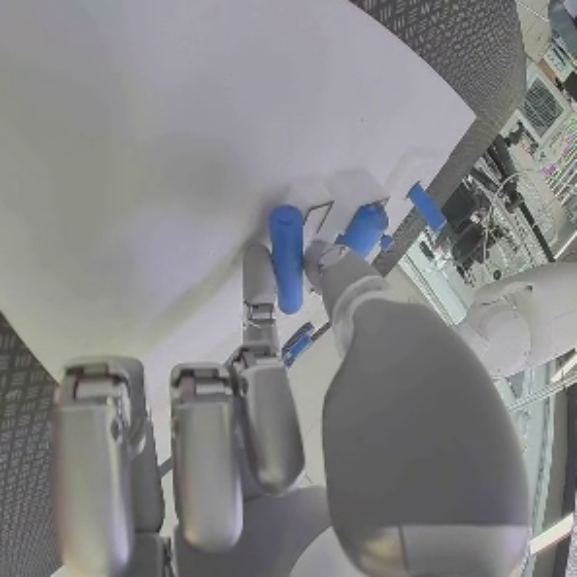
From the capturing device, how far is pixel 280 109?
3.22 inches

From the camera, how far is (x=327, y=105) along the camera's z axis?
0.09m

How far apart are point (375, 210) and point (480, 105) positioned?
0.23 m

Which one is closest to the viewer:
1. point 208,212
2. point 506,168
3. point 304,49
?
point 304,49

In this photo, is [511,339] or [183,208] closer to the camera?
[183,208]

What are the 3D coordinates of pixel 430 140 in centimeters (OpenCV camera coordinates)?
(11.5, -10.2, 18.9)

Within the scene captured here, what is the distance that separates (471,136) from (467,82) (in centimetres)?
17.6

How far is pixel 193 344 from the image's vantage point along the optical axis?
153 mm

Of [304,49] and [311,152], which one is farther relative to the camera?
[311,152]

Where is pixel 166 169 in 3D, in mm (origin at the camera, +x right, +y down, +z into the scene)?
(-35, -28, 69)

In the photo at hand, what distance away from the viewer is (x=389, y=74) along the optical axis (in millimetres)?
102

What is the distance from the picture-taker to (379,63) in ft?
0.31

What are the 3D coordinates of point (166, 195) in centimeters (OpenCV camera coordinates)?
(-3.7, -2.3, 7.4)

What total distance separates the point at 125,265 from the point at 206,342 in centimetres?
9.5

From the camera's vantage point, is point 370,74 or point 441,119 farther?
point 441,119

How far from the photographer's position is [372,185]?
5.95 inches

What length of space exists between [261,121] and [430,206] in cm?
19.7

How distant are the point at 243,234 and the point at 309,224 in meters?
0.03

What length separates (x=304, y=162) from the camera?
0.359ft

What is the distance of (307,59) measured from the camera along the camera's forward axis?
73 mm

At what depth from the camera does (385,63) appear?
9.5cm

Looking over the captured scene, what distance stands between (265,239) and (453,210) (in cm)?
165.8

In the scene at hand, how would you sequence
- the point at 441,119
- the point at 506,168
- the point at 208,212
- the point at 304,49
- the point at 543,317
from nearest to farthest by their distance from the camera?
the point at 304,49, the point at 208,212, the point at 441,119, the point at 543,317, the point at 506,168
